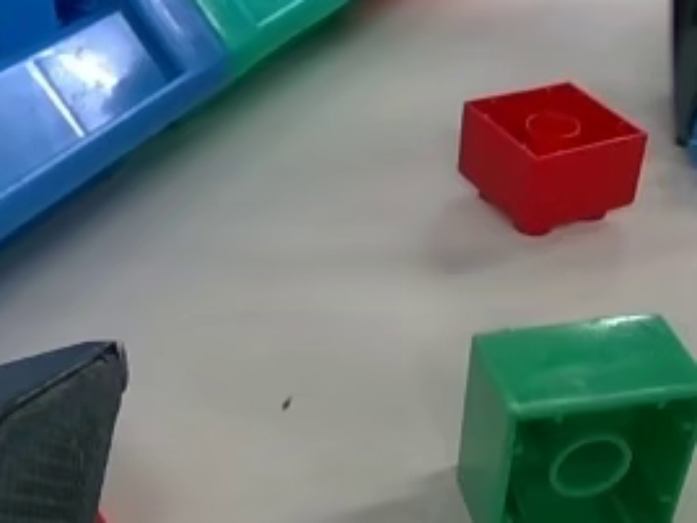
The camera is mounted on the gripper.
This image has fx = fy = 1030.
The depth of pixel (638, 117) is 11.4 in.
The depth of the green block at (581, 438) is 5.9 in.
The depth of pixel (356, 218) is 9.7 in.
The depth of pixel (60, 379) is 3.4 in.
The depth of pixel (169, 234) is 9.4 in.
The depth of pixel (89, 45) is 8.7 in.
